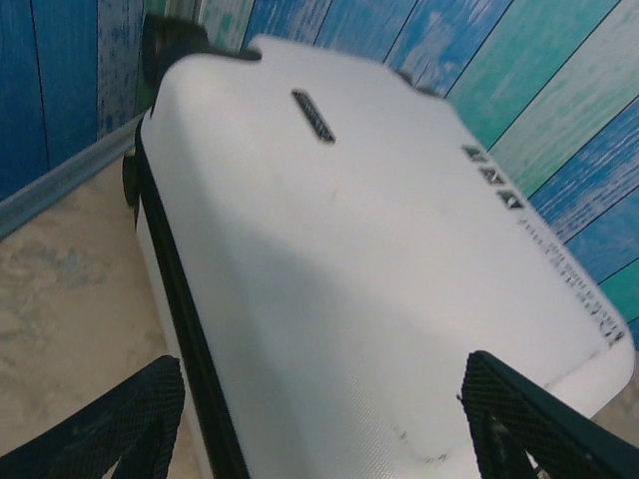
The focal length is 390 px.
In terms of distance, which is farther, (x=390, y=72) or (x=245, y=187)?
(x=390, y=72)

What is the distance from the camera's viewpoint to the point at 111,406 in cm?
6.7

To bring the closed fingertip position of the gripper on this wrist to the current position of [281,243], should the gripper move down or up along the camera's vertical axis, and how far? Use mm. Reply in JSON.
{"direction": "up", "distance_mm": 31}

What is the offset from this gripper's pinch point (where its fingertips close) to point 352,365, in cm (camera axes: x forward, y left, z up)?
(8.0, -1.4, -2.3)

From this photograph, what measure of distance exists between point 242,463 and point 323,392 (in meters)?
0.063

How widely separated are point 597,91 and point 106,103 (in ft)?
2.020

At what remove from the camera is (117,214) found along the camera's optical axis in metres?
0.422

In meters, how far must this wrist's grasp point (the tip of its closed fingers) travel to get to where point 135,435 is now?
0.042

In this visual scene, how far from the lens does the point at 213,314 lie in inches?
8.48

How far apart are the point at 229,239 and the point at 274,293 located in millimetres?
39

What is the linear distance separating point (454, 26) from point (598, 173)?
278 millimetres

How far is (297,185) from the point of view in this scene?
0.226 m

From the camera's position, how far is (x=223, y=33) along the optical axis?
0.555 meters

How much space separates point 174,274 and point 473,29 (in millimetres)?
448

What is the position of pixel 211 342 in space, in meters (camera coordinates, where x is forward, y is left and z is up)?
(0.217, 0.061, -0.057)

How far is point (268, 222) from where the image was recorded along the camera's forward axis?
0.206 m

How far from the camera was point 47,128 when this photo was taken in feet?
1.412

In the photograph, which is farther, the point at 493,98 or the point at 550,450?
the point at 493,98

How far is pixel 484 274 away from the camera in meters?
0.251

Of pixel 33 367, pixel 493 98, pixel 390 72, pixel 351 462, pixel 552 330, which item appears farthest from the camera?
pixel 493 98

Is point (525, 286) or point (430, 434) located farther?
point (525, 286)

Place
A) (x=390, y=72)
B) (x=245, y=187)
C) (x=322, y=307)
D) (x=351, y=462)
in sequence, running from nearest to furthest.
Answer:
(x=351, y=462) < (x=322, y=307) < (x=245, y=187) < (x=390, y=72)

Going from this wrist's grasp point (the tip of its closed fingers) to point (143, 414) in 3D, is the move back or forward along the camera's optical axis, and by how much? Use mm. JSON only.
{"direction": "back", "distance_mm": 20}

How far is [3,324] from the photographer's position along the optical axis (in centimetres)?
31.6

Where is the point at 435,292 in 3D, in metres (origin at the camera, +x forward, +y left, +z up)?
(0.221, -0.065, -0.030)

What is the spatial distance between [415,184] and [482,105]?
310mm

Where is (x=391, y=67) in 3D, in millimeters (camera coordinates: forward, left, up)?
(518, -94, 231)
